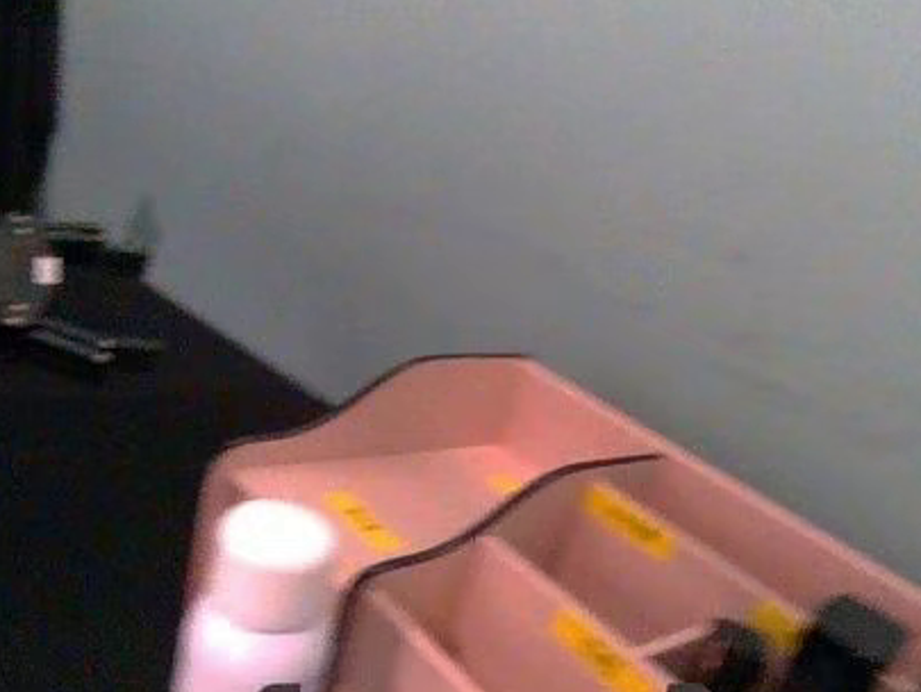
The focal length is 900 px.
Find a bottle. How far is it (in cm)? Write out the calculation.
Pixel: (258, 631)
Endpoints: (181, 634), (329, 659)
Size in the image = sqrt((329 - 181)^2 + (659 - 634)^2) = 150 px
True size ≈ 4.5 cm
Distance from the camera = focal length * true size / size in the image = 900 * 4.5 / 150 = 27.0 cm
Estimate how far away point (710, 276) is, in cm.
50.4
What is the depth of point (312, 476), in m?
0.430
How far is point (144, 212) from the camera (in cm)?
90.6
